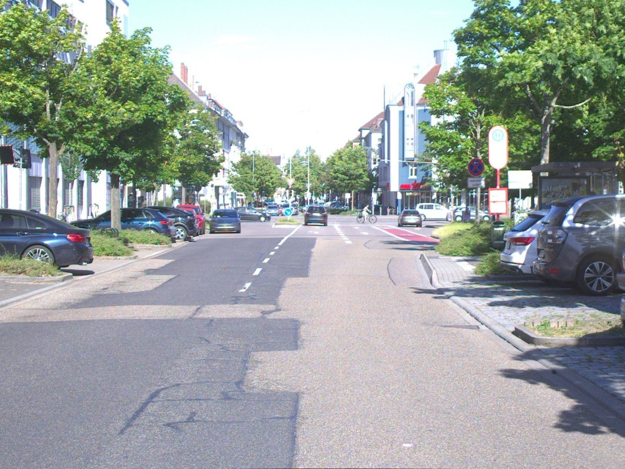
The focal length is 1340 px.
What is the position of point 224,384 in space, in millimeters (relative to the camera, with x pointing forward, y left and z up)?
(11193, 731, -1242)

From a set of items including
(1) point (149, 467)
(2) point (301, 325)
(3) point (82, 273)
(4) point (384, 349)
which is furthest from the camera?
(3) point (82, 273)

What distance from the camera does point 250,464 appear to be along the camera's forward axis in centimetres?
789

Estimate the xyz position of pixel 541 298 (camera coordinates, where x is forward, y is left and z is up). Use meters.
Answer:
(20.78, -3.57, -0.99)

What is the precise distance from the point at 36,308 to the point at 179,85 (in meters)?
29.8

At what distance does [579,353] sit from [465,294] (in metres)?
8.52

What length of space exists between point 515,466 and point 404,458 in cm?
67

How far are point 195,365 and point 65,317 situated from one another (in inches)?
234

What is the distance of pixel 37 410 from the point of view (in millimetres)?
9734

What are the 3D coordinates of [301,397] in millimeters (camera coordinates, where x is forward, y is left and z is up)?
(10490, 83, -1270)

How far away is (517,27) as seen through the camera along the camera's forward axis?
38.0 metres

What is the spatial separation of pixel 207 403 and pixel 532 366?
3995mm

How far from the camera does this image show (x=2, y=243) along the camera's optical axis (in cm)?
2856

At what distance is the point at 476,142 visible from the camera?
50368 mm

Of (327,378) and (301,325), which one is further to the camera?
(301,325)

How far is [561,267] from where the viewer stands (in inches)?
849

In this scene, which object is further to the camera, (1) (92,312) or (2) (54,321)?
(1) (92,312)

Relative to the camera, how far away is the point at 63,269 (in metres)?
27.5

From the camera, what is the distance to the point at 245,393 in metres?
10.8

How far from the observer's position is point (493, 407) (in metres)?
10.2

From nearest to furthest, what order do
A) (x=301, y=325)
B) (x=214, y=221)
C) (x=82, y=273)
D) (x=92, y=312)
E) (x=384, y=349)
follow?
(x=384, y=349), (x=301, y=325), (x=92, y=312), (x=82, y=273), (x=214, y=221)

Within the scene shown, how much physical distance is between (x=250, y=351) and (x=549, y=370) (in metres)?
3.07

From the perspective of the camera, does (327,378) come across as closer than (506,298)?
Yes
